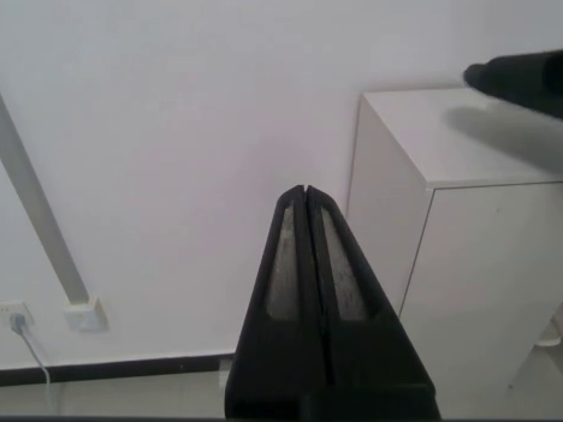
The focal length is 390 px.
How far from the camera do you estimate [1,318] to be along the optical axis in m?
0.80

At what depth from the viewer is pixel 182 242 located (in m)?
0.74

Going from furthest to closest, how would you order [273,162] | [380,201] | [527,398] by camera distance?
1. [527,398]
2. [273,162]
3. [380,201]

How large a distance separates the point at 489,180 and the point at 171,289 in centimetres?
63.2

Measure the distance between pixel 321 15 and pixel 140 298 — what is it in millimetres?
640

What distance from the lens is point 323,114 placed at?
0.64 m

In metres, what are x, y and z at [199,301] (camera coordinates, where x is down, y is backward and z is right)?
(0.196, -0.841, -0.181)

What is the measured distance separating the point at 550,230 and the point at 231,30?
0.48 meters

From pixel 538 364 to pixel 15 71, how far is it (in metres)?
1.15

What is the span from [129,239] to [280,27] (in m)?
0.46

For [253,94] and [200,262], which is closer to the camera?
[253,94]

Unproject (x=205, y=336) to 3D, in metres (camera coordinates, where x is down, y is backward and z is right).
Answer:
(0.294, -0.909, -0.182)

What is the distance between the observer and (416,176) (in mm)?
424

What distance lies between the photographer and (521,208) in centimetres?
43.6

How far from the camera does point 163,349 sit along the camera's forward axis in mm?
920

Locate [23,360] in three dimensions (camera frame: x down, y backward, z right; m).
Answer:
(0.350, -0.886, -0.606)

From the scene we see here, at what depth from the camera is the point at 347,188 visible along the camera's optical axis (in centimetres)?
71.5

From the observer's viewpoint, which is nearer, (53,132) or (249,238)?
(53,132)

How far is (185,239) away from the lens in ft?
2.43

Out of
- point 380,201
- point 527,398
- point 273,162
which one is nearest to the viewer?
point 380,201

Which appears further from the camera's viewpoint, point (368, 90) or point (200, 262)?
point (200, 262)

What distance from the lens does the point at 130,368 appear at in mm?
933

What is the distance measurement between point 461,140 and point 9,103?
630mm
